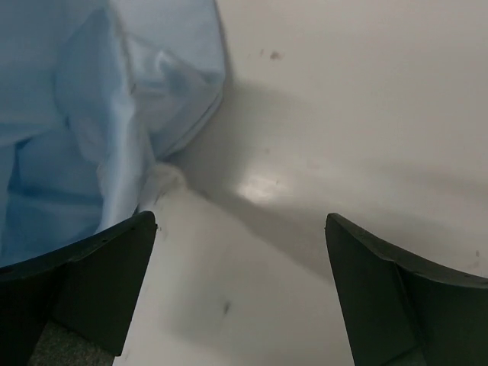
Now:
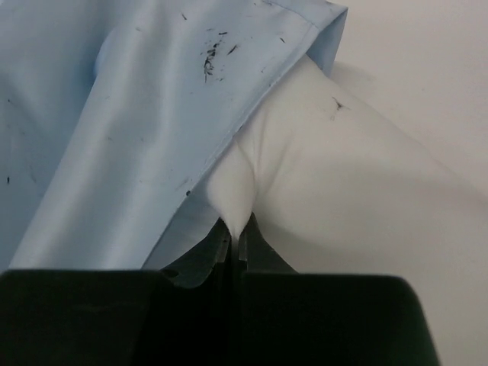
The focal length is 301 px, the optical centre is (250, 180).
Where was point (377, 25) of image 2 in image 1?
[327, 28]
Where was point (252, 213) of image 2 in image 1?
moved
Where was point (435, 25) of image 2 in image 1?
[387, 22]
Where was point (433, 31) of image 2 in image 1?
[384, 29]
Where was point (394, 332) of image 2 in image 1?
on the gripper
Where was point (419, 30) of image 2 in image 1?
[370, 28]
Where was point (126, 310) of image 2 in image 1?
on the gripper
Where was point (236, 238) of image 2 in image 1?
on the gripper
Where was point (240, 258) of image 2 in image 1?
on the gripper
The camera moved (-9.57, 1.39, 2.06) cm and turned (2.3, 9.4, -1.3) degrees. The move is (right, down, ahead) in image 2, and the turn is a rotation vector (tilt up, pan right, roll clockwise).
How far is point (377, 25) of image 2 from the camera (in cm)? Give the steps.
Same point in image 1: (327, 28)
Lens distortion: small
Without the rotation = (327, 28) rotated by (-2.3, -9.4, 1.3) degrees = (278, 48)
Disparity in x = 278 − 377 = -99 px
Pixels from centre = 278 − 250 = 28 px
Depth = (focal length × move right − pixels from centre × move ahead) / disparity = (301 × (-9.57) − 28 × 2.06) / (-99) = (-2880.57 − 57.68) / (-99) = -2938.25 / (-99) = 29.7 cm
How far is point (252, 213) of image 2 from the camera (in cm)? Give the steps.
Same point in image 1: it moved, so can't triangulate
Depth by eye ≈ 13.9 cm
